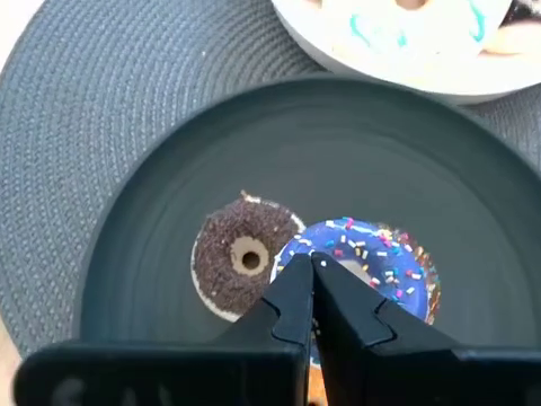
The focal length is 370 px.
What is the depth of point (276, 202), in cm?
17.1
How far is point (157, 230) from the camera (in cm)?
15.7
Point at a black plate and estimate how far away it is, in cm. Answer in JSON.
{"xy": [337, 146], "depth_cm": 17.7}
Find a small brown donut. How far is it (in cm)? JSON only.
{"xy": [247, 230], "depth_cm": 14.6}
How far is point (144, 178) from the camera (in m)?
0.15
